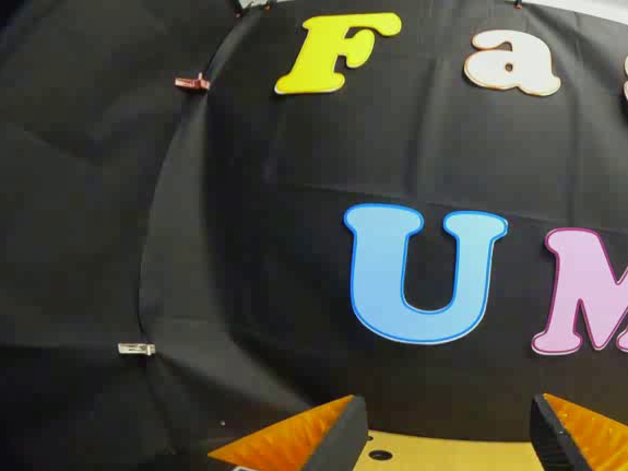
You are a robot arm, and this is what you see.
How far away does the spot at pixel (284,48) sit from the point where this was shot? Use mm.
818 mm
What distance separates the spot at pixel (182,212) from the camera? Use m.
0.834 m
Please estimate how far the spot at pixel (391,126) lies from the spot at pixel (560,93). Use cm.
38.5 cm
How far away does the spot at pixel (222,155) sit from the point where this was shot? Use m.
0.836 m
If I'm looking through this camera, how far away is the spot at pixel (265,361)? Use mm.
798 mm
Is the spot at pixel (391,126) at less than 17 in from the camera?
no
